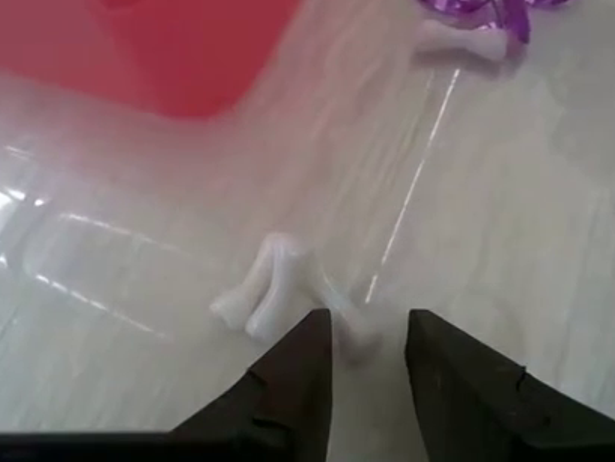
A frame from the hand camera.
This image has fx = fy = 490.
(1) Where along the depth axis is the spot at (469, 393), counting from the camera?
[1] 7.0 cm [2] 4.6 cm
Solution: 1
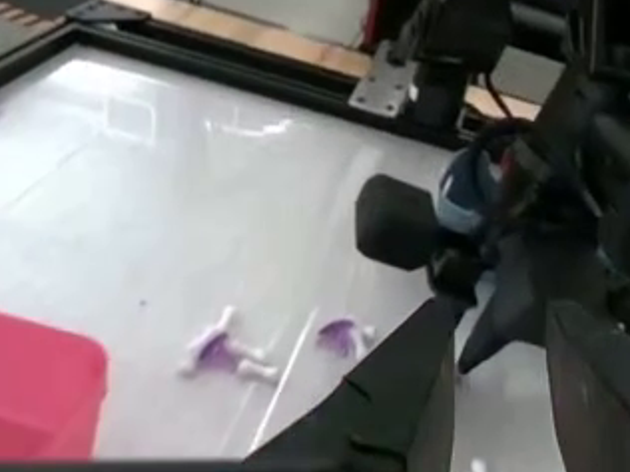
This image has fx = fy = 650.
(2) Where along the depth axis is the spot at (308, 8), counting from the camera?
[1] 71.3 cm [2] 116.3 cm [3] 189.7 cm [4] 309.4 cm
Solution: 4
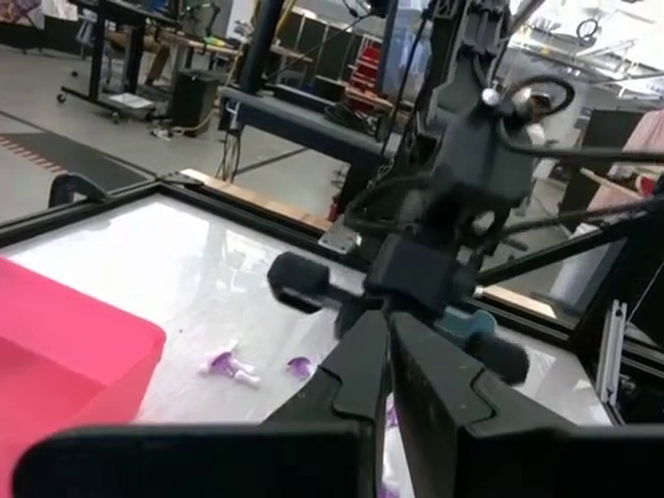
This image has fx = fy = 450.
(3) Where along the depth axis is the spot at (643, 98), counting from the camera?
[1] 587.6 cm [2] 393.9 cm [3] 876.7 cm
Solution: 2
